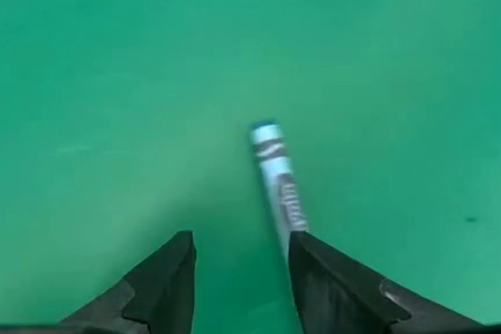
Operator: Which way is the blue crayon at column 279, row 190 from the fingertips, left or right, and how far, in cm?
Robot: 1.4cm right.
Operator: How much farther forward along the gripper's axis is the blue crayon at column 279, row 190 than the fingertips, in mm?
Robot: 23mm.
